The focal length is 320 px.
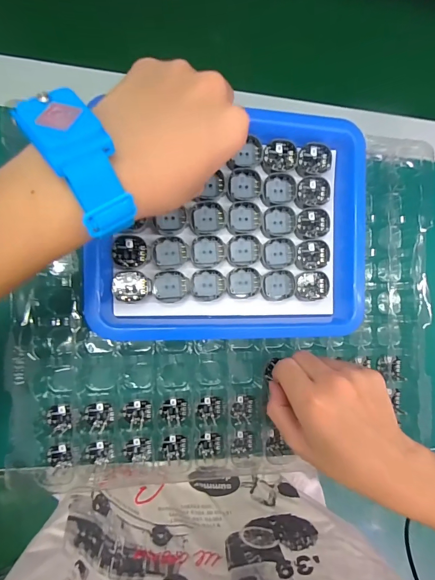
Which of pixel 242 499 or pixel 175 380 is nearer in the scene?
pixel 175 380

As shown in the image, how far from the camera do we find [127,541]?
25.4 cm

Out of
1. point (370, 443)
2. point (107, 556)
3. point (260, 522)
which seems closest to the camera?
point (370, 443)

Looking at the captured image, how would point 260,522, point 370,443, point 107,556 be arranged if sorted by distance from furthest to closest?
point 260,522 > point 107,556 > point 370,443

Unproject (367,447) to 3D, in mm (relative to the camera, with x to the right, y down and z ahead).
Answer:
(100, 106, 206)

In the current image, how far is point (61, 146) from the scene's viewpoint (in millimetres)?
134

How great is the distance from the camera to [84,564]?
0.211 metres

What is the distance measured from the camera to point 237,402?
0.943 ft

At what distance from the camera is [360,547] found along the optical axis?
26.2 cm

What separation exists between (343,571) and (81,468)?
230 millimetres

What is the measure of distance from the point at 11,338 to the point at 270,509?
28.4 centimetres

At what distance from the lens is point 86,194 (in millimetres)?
141

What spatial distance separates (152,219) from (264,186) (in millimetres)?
94

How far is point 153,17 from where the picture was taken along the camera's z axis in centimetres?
99.0

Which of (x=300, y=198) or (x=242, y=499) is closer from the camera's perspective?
(x=300, y=198)

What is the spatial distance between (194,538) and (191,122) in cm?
32.8

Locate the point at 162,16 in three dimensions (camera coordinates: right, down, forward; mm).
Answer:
(-152, -758, 980)

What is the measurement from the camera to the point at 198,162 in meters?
0.174

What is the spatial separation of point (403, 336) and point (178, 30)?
1.073 meters

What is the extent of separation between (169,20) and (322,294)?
1.065 metres

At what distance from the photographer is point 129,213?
15.3 centimetres

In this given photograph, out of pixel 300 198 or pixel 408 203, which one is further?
pixel 408 203

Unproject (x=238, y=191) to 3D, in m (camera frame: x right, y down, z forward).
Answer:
(0.017, -0.077, 0.267)
